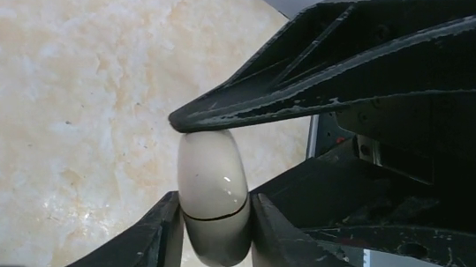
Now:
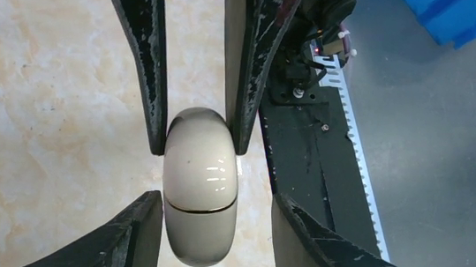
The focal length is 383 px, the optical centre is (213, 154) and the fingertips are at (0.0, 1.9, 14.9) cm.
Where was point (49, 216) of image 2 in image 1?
[108, 232]
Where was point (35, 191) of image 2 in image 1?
[106, 207]
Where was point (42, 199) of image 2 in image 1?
[109, 216]
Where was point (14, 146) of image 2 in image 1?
[105, 162]
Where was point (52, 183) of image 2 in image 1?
[122, 206]
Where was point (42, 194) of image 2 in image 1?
[110, 211]
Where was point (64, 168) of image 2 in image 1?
[135, 198]
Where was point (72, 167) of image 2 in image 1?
[142, 201]
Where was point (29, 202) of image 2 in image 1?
[98, 213]
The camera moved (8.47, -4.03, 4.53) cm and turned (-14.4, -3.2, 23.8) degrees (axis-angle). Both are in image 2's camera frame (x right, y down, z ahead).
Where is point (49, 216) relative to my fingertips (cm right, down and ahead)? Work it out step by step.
Match in image 1: (108, 232)
Lens distortion: small
Corrected for the turn = (108, 232) rotated by (14.4, 3.2, -23.8) degrees = (152, 167)
Parallax in x = 152 - 49 = 103 px
Pixels from centre = 152 - 213 = -61 px
Depth = (focal length * move right - pixels from centre * move ahead) / parallax = (383 * 8.47 - (-61) * 4.53) / 103 = (3244.01 - (-276.33)) / 103 = 3520.34 / 103 = 34.2 cm
Right of the camera ~ -14.8 cm
Down from the camera ~ 5.6 cm
Offset = (right, down, depth) - fingertips = (-14.8, 5.6, 34.2) - (0.0, 1.9, 14.9) = (-14.8, 3.7, 19.3) cm
If I closed now, would that point be between the fingertips? no
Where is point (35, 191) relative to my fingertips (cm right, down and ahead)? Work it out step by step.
Match in image 1: (106, 207)
Lens distortion: small
Corrected for the turn = (106, 207) rotated by (14.4, 3.2, -23.8) degrees = (140, 146)
Parallax in x = 140 - 35 = 105 px
Pixels from centre = 140 - 213 = -73 px
Depth = (focal length * move right - pixels from centre * move ahead) / parallax = (383 * 8.47 - (-73) * 4.53) / 105 = (3244.01 - (-330.69)) / 105 = 3574.7 / 105 = 34.0 cm
Right of the camera ~ -15.9 cm
Down from the camera ~ 3.4 cm
Offset = (right, down, depth) - fingertips = (-15.9, 3.4, 34.0) - (0.0, 1.9, 14.9) = (-15.9, 1.5, 19.1) cm
If I closed now, would that point be between the fingertips? no
